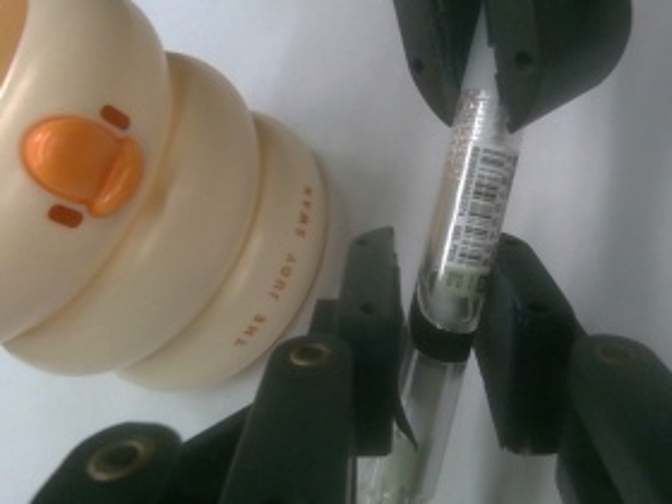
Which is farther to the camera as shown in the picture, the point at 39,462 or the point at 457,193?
the point at 39,462

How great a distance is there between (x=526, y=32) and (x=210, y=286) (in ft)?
0.35

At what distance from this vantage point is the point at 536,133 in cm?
14.9

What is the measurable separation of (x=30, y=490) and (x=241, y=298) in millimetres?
148

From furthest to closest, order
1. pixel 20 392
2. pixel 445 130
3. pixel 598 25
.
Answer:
pixel 20 392
pixel 445 130
pixel 598 25

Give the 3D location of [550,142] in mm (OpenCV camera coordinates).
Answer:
(62, -32, 145)

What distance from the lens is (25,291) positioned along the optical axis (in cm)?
11.5

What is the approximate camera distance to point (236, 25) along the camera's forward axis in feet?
0.88

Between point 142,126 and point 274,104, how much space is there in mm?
115

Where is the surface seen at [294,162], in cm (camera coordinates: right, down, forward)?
(-1.3, -2.9, 16.8)

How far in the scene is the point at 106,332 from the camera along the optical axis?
137mm

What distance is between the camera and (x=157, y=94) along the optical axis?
0.410ft

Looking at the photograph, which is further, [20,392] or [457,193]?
[20,392]

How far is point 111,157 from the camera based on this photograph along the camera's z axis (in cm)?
11.0

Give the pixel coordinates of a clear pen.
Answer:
(459,234)

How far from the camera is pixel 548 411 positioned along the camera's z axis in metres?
0.07

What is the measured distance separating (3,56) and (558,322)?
6.83 inches

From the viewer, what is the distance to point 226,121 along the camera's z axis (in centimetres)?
14.5
